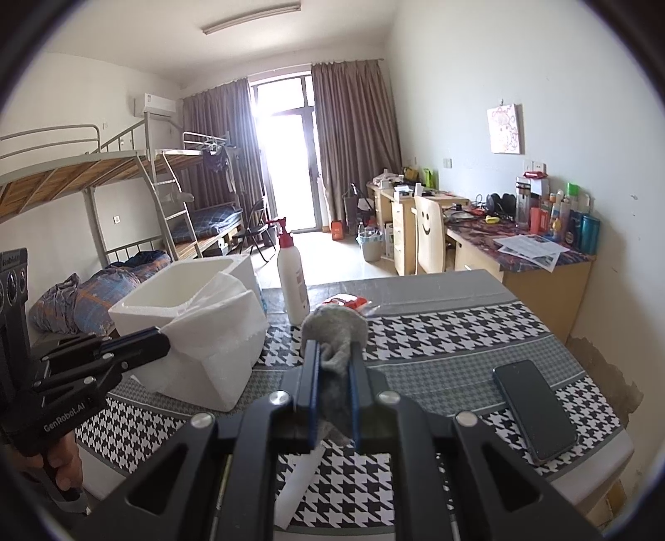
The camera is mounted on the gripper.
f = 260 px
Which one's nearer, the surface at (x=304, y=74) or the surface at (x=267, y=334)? surface at (x=267, y=334)
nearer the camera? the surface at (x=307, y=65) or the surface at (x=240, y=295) surface at (x=240, y=295)
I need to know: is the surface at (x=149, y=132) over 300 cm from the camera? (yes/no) no
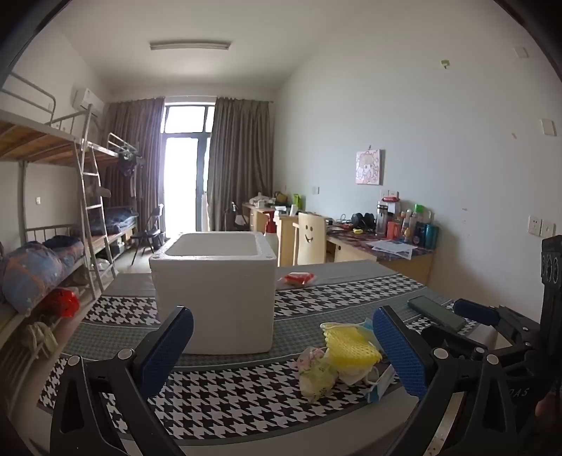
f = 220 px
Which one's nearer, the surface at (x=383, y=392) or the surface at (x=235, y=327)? surface at (x=383, y=392)
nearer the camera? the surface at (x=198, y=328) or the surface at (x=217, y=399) surface at (x=217, y=399)
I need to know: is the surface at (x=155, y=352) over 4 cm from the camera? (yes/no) yes
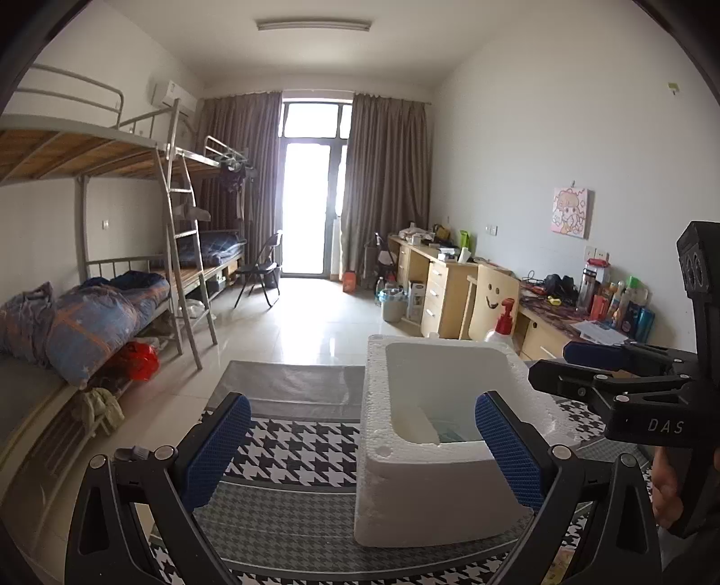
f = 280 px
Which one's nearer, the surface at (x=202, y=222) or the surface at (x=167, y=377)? surface at (x=167, y=377)
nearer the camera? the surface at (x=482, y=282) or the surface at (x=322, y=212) surface at (x=482, y=282)
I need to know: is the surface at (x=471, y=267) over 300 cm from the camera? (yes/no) no
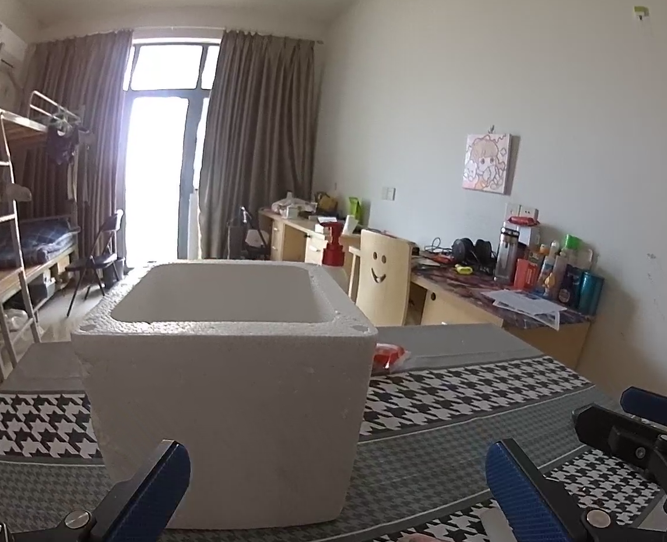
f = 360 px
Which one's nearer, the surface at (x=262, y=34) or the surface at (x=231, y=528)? surface at (x=231, y=528)
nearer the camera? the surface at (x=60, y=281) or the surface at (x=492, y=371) surface at (x=492, y=371)
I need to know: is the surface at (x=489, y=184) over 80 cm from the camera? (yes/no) yes
